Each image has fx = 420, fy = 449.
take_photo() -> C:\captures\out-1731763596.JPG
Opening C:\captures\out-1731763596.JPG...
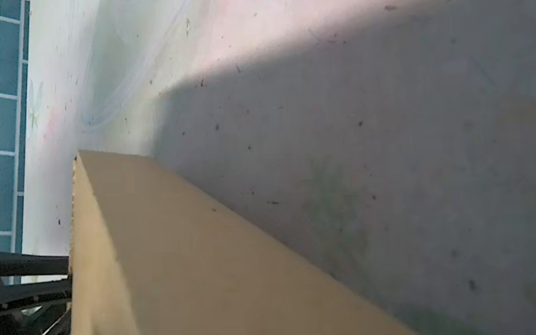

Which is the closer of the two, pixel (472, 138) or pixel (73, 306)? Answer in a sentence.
Looking at pixel (472, 138) and pixel (73, 306), what sits nearer the lens is pixel (472, 138).

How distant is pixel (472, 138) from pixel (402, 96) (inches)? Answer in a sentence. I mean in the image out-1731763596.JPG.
The 3D distance between pixel (402, 96) and pixel (472, 138) comes to 0.9 inches.

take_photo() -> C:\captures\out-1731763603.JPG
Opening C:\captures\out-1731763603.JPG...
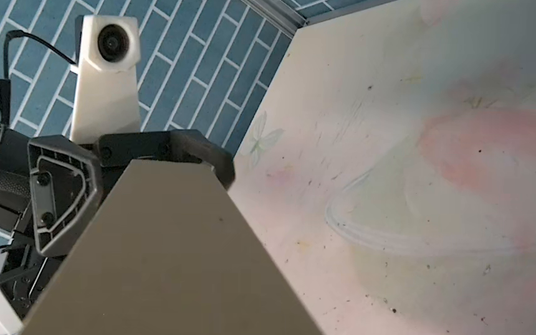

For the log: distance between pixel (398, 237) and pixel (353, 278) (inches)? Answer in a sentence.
Pixel (353, 278) lies at a distance from pixel (398, 237) of about 2.4 inches.

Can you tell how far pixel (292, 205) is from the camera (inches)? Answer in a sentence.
The camera sees pixel (292, 205) at a depth of 23.8 inches.

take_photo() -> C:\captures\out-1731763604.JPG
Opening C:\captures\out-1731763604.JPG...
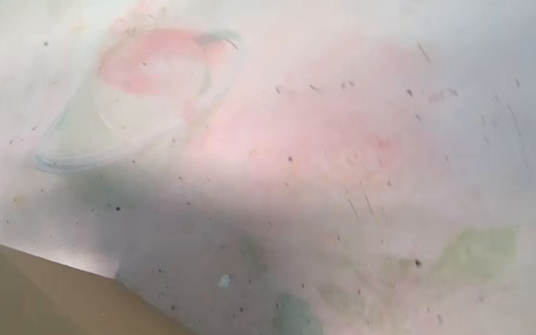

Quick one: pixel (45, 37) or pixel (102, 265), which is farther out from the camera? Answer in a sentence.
Checking pixel (102, 265) against pixel (45, 37), the farther from the camera turns out to be pixel (45, 37).

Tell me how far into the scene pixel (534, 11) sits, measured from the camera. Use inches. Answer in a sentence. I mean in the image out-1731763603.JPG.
Seen from the camera, pixel (534, 11) lies at a depth of 18.2 inches.

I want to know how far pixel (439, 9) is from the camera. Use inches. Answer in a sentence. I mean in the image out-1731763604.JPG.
Pixel (439, 9) sits 14.2 inches from the camera.

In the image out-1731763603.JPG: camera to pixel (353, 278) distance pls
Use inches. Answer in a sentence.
From the lens, pixel (353, 278) is about 18.4 inches away.

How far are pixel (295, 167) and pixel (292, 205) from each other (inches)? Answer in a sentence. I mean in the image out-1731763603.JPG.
Pixel (292, 205) lies at a distance from pixel (295, 167) of about 2.4 inches.

